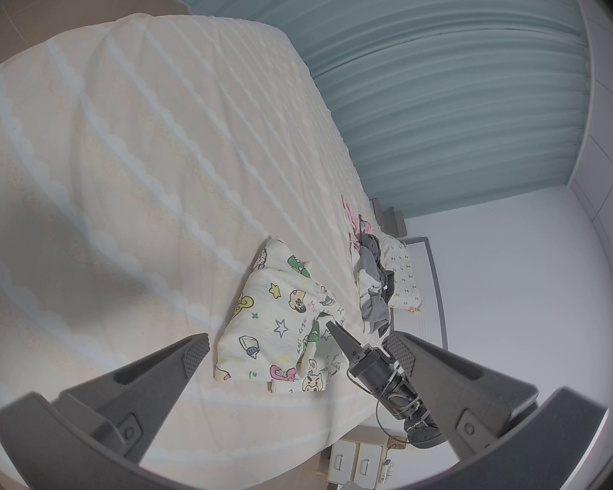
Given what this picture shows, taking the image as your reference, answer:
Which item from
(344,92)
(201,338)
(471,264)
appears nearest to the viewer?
(201,338)

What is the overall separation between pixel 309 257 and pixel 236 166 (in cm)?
24.4

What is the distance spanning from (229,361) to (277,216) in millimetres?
245

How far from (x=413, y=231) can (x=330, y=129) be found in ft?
5.012

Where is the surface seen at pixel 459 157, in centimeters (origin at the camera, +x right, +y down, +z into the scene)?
(132.1, -74.1, 129.5)

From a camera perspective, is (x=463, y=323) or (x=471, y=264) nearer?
(x=463, y=323)

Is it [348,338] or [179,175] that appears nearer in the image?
[179,175]

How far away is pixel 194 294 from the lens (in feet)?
0.584

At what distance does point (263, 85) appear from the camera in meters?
0.383

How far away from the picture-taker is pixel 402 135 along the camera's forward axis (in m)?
1.269

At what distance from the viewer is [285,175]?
1.286ft

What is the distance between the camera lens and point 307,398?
306 mm

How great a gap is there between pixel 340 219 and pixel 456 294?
4.750 ft

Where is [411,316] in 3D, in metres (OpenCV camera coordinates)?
(0.888, 0.604, 1.458)

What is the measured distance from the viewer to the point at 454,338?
1186mm

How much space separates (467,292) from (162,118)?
201.7cm

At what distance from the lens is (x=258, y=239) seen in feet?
0.944

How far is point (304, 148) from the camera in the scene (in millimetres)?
514

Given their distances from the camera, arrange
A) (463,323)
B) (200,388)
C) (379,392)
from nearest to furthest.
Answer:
(200,388) → (379,392) → (463,323)

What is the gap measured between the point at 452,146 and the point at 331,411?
1861 millimetres

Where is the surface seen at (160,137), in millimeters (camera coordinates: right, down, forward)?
(-162, -120, 161)

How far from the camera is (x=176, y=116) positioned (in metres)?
0.179

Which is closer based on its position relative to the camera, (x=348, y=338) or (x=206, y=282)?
(x=206, y=282)
